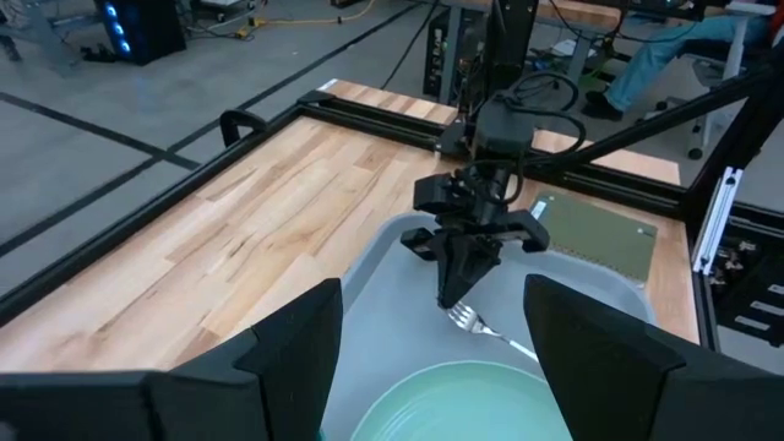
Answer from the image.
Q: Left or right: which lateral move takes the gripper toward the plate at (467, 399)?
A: right
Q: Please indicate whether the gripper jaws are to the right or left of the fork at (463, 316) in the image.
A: left
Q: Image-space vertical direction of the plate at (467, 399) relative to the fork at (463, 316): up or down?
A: down
